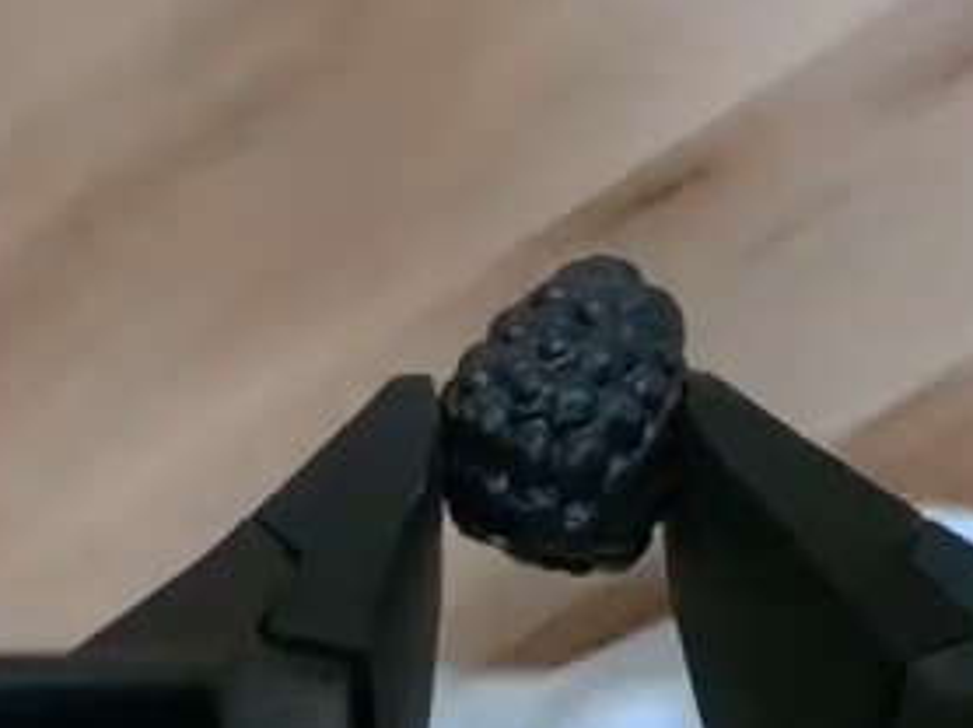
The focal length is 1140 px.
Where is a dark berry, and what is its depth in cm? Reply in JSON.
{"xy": [561, 414], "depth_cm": 9.7}
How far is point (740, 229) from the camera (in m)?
0.132
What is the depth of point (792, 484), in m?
0.081
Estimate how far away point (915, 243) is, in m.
0.135
